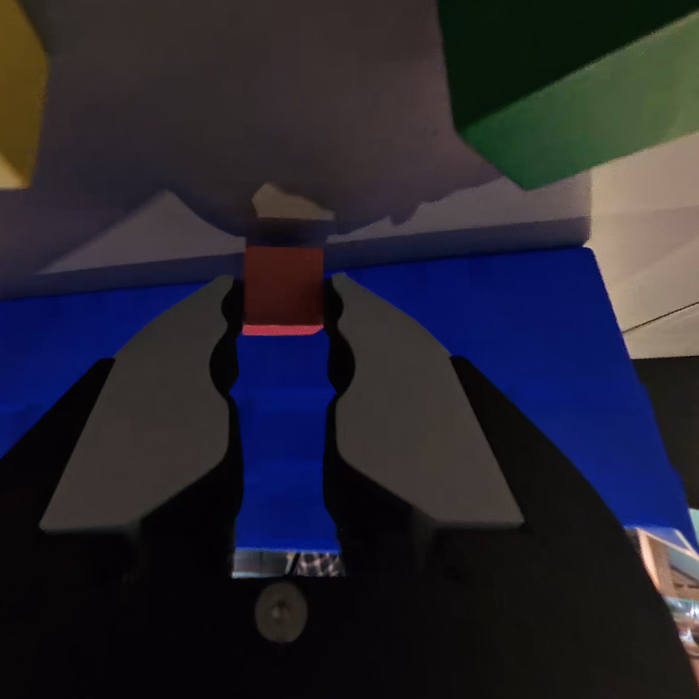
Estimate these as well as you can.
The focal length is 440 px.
Measure how far the point at (116, 356) and the point at (659, 191) are from each other.
Options: 154 mm | 41 mm | 80 mm
154 mm
The point at (78, 472) and the point at (386, 202): distance?
Options: 104 mm | 190 mm | 57 mm | 31 mm
104 mm
Between the point at (116, 356) and the point at (445, 183), what's closest to the camera?
Options: the point at (445, 183) | the point at (116, 356)
the point at (116, 356)
The point at (208, 364) and the point at (30, 420): distance?
Options: 133 mm | 216 mm
133 mm
How far is the point at (30, 420) from me, looking through this camera?
Options: 107 mm | 170 mm
170 mm
What's the camera depth reading for the point at (386, 202)?
Options: 80 mm | 129 mm
129 mm
